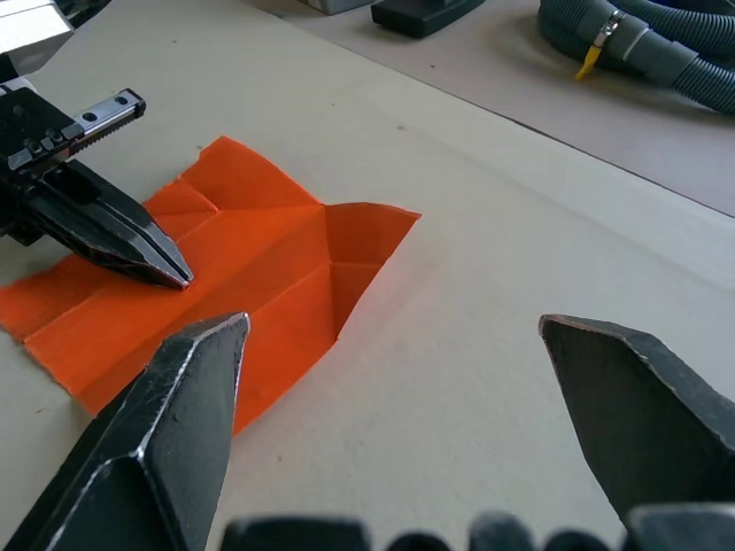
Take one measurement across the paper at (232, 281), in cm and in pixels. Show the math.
True span ≈ 14.5 cm
Opposite edges: (71, 393), (347, 203)
Apparent span = √((347 - 71)² + (393 - 203)²) = 335 px
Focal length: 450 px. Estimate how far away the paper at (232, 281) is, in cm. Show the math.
Depth = focal length × true span / apparent span = 450 × 14.5 / 335 = 19.5 cm
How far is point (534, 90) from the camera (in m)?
0.303
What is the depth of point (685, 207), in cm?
22.9
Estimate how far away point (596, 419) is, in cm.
8.2
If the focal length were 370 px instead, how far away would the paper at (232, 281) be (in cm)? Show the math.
Depth = focal length × true span / apparent span = 370 × 14.5 / 335 = 16.0 cm
